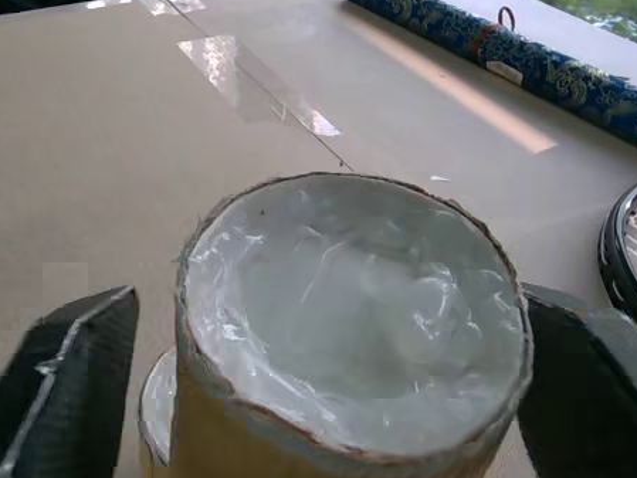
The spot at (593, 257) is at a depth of 33.1 centimetres.
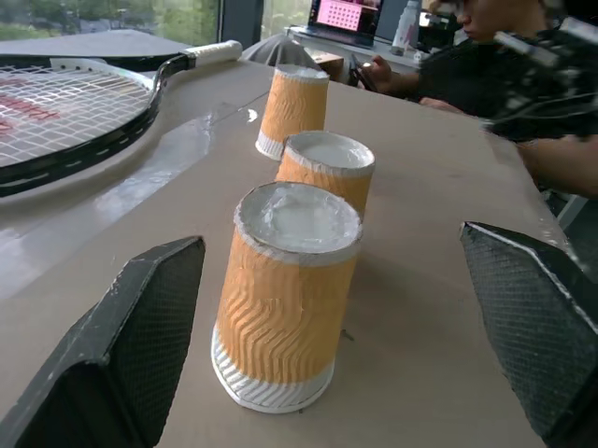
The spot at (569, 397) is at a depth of 6.2 centimetres.
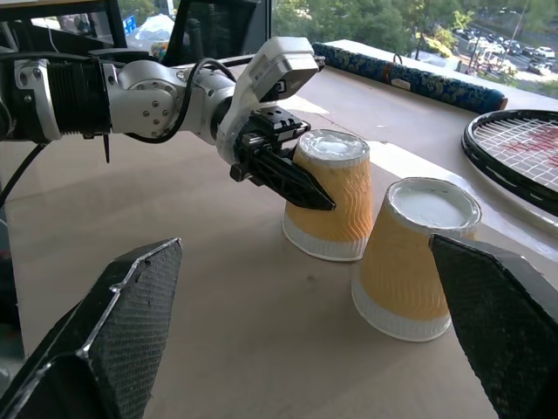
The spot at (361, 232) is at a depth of 26.7 centimetres.
